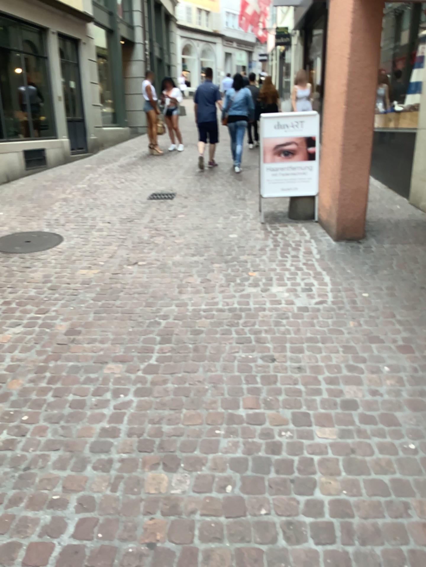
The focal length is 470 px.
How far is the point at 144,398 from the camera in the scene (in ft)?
8.04

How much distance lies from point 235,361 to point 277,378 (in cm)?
29

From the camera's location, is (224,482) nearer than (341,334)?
Yes

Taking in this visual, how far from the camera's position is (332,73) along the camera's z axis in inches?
169

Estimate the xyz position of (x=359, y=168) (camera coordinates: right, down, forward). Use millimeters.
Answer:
(1386, -1027, 4391)

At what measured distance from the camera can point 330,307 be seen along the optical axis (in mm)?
3275

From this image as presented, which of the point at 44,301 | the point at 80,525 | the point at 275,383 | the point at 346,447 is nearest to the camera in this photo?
the point at 80,525

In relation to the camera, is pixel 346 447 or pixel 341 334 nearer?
pixel 346 447

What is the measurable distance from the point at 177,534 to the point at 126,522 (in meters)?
0.20

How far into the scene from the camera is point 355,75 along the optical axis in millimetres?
4164

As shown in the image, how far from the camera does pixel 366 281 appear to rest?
3.64 meters

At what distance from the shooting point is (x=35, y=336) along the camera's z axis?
3.09 metres

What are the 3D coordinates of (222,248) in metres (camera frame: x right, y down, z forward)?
(0.09, -0.28, 4.52)

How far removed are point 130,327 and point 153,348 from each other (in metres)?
0.32

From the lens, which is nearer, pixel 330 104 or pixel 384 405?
pixel 384 405

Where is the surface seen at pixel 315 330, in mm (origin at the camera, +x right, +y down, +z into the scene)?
(666, 342, 3018)

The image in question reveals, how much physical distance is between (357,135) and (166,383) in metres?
3.02

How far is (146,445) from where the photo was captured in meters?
2.14

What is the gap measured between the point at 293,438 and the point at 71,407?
1.13 m

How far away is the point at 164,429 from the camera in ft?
7.33

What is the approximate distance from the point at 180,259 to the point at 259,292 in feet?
3.40

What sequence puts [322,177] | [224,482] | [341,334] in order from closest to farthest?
[224,482], [341,334], [322,177]

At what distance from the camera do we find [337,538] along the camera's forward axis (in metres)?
1.66
